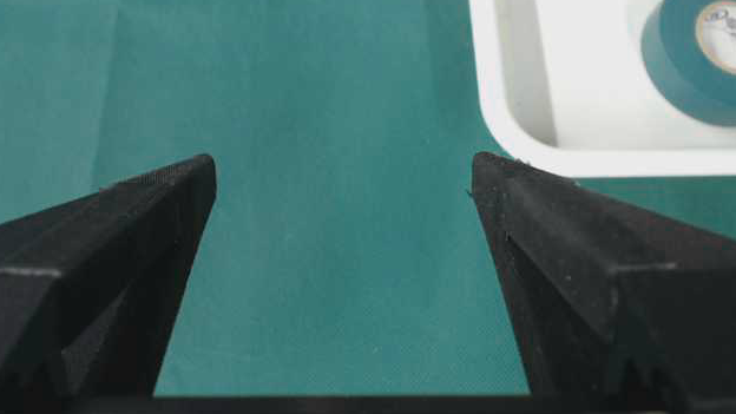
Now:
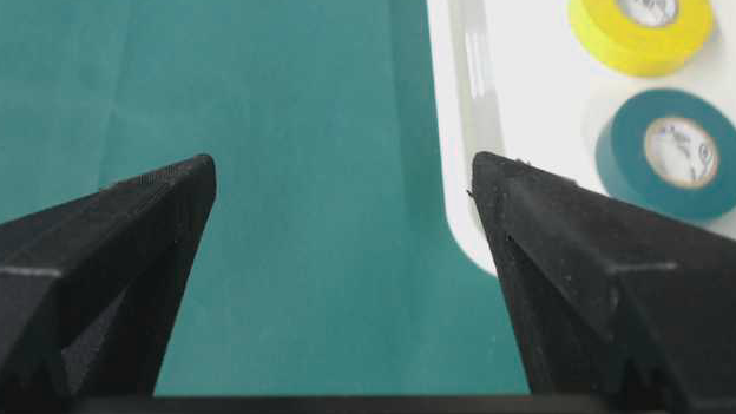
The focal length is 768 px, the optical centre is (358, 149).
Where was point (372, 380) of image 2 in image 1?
[405, 284]
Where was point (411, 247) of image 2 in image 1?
[443, 145]
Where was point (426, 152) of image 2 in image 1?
[457, 45]
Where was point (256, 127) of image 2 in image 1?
[273, 23]
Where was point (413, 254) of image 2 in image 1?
[446, 153]
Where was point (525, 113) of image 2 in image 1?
[563, 1]
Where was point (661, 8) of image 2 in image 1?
out of view
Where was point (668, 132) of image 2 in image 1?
[721, 18]
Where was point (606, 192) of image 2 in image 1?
[652, 83]
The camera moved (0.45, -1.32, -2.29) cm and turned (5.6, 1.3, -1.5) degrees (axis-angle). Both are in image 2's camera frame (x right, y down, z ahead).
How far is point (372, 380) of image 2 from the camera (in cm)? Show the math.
In image 1: (405, 284)
Lens distortion: small
Without the rotation = (405, 284) rotated by (-5.6, -1.3, 1.5) degrees = (384, 364)
Shift in y = 364 - 380 = -16 px
Pixels from centre = 364 - 149 = 215 px
Depth = (focal length × move down - pixels from centre × move ahead) / shift = (768 × (-1.32) - 215 × (-2.29)) / (-16) = (-1013.76 - (-492.35)) / (-16) = -521.41 / (-16) = 32.6 cm
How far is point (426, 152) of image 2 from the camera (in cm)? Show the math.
In image 1: (457, 45)
Lens distortion: small
Without the rotation = (457, 45) rotated by (-5.6, -1.3, 1.5) degrees = (440, 123)
Shift in y = 123 - 152 = -29 px
Pixels from centre = 123 - 149 = -26 px
Depth = (focal length × move down - pixels from centre × move ahead) / shift = (768 × (-1.32) - (-26) × (-2.29)) / (-29) = (-1013.76 - 59.54) / (-29) = -1073.3 / (-29) = 37.0 cm
